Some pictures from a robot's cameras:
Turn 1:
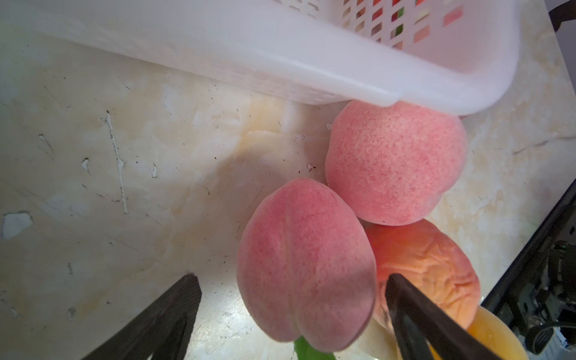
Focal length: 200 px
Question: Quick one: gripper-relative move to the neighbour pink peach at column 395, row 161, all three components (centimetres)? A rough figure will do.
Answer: Travel 5cm to the right, 5cm up and 3cm forward.

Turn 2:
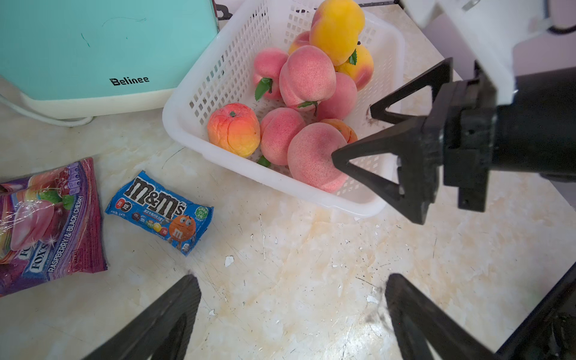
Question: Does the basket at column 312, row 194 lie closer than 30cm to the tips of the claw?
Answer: yes

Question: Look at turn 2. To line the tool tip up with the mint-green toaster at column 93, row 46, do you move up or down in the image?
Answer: Move the hand up.

